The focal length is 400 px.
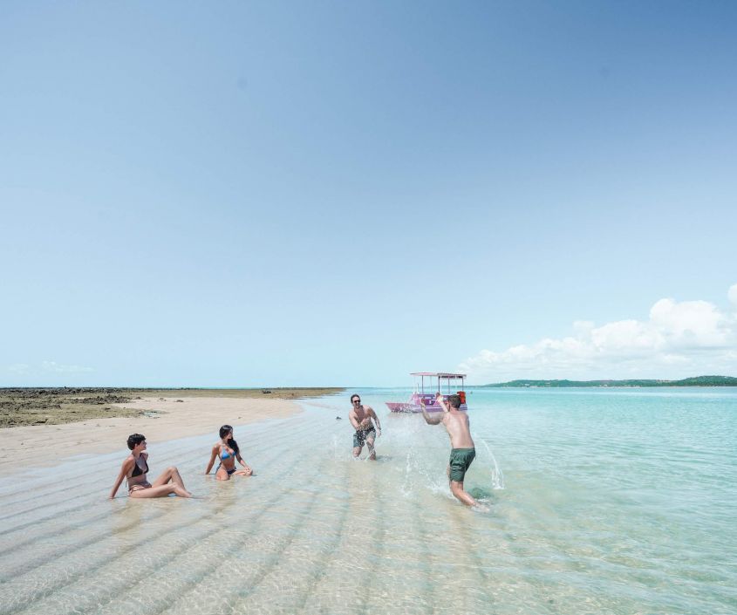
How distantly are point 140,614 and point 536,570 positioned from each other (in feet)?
17.6

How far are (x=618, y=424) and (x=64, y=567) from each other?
36417 millimetres

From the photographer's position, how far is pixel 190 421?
2825 cm

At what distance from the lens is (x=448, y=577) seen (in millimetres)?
5629

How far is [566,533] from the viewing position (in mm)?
7781

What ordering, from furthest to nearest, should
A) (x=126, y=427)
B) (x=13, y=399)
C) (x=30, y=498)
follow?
(x=13, y=399) > (x=126, y=427) > (x=30, y=498)

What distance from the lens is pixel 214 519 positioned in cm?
782

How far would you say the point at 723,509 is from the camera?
9664 millimetres

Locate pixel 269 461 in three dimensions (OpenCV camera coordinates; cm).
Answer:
(-358, 555, 1425)

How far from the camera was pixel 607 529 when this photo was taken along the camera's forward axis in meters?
8.07

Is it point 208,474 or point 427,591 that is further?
point 208,474

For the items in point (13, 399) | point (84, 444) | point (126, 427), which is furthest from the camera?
point (13, 399)

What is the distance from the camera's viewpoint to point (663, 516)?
9023mm

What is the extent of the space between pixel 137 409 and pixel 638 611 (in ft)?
131

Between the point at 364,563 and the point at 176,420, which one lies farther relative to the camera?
the point at 176,420

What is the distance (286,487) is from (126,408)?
108 feet

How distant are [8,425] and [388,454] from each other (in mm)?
21719

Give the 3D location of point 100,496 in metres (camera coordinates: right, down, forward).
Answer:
(-6.36, 4.50, 9.41)

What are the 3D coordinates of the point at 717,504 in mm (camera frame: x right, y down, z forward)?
(8879, 5017, 10086)

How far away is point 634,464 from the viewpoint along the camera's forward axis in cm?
1512

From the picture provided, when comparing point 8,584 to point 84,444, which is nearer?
point 8,584

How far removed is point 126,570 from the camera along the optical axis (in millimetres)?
5496

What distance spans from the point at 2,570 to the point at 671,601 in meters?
9.16
